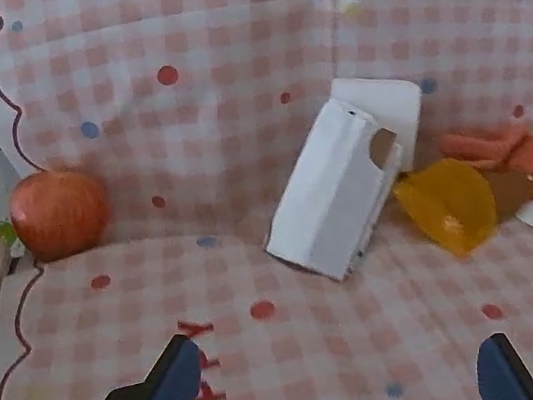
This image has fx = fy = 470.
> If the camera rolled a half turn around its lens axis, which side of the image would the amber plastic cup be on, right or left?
Left
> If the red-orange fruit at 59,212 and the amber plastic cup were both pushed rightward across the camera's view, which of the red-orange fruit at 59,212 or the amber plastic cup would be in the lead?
The amber plastic cup
